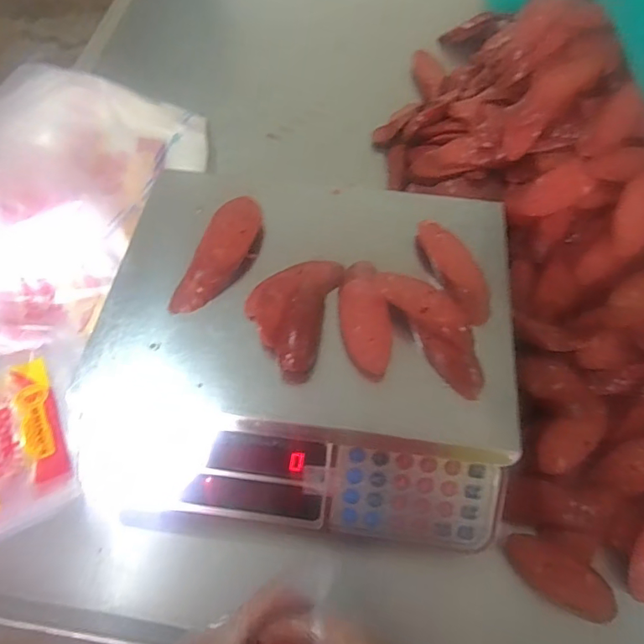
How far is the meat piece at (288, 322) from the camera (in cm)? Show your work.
Endpoints: (328, 260), (288, 382)
Physical span: about 10.7 cm
Span in the image = sqrt((328 - 288)^2 + (382 - 260)^2) = 128 px
Focal length: about 480 px
Distance from the camera = focal length * physical span / span in the image = 480 * 10.7 / 128 = 40.1 cm
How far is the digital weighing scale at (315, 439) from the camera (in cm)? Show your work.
Endpoints: (67, 394), (517, 394)
Physical span: about 40.5 cm
Span in the image = 517 - 67 = 450 px
Distance from the camera = focal length * physical span / span in the image = 480 * 40.5 / 450 = 43.2 cm
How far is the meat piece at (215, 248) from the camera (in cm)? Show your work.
Endpoints: (248, 196), (189, 312)
Physical span: about 11.5 cm
Span in the image = sqrt((248 - 189)^2 + (312 - 196)^2) = 130 px
Distance from the camera = focal length * physical span / span in the image = 480 * 11.5 / 130 = 42.5 cm
